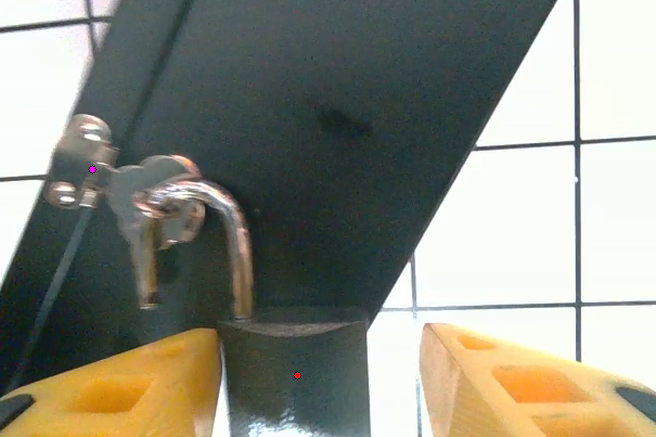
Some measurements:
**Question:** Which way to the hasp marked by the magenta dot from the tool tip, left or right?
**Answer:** left

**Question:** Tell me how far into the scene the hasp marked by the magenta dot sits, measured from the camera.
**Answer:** 9.9 cm

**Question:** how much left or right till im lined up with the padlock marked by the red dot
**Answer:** left: 0.4 cm

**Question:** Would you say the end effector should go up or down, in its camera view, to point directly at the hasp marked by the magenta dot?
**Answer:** up

